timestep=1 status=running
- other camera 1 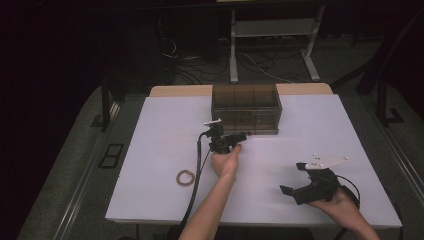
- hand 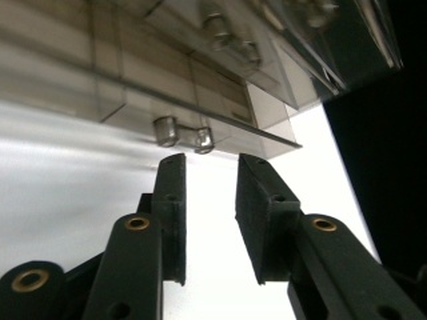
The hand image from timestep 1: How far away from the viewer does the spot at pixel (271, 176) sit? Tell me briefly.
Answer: 86 millimeters.
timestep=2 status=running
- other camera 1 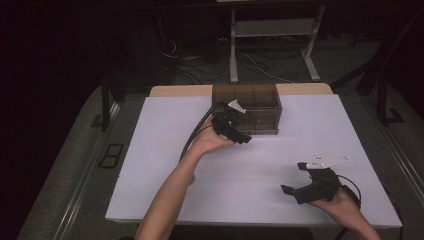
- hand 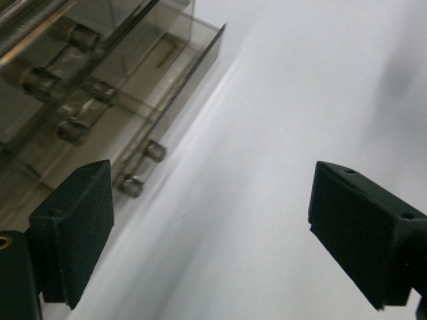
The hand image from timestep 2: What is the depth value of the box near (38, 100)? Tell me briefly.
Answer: 105 millimeters or so.
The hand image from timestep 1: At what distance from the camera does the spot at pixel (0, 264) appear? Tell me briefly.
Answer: About 79 millimeters.
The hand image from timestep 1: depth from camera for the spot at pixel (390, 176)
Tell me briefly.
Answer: 426 millimeters, roughly.
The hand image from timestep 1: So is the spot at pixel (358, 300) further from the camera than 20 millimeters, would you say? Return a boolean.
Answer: true
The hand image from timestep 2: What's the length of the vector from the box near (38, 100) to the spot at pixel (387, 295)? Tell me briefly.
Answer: The distance is about 126 millimeters.
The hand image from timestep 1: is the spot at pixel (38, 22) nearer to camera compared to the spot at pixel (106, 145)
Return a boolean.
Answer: true
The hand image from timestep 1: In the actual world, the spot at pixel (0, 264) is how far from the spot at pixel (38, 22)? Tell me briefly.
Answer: Best guess: 85 millimeters.
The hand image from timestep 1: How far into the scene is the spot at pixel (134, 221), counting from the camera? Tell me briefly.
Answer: It's 67 millimeters away.
